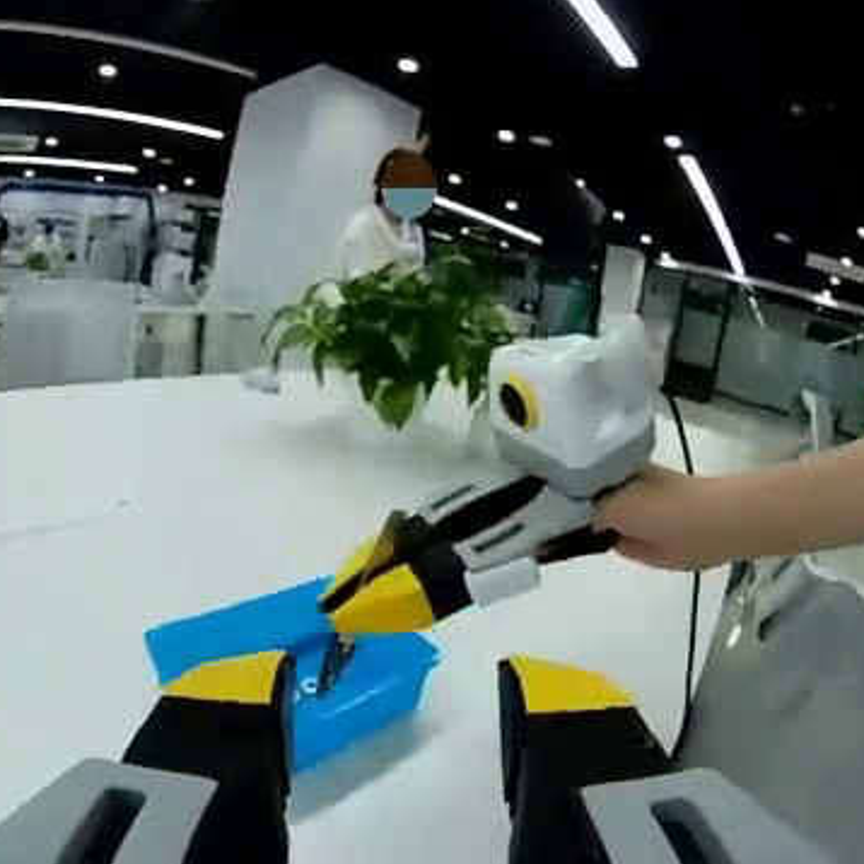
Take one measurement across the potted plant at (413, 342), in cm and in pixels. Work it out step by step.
Real span ≈ 33.4 cm
Opposite edges: (312, 366), (505, 321)
Apparent span = √((505 − 312)² + (366 − 321)²) = 198 px
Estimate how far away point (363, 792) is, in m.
0.246
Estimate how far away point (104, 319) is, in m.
1.398
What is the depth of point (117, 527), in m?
0.486
